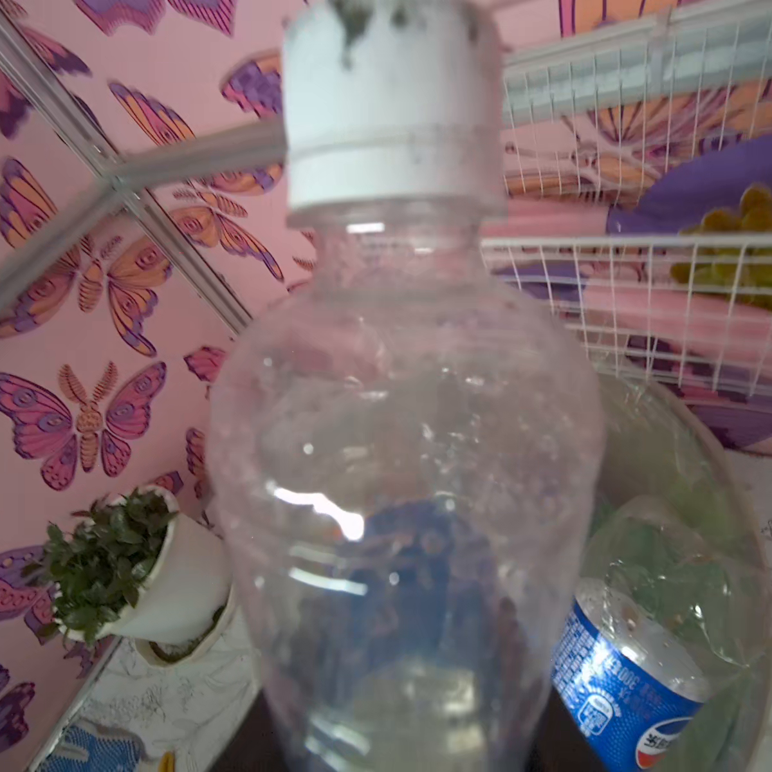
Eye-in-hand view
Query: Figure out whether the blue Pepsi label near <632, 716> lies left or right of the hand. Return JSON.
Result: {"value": "right"}
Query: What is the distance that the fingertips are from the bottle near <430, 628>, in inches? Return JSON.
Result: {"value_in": 1.4}
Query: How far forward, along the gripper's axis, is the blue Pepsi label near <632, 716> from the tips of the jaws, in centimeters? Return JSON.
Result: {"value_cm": 2.7}
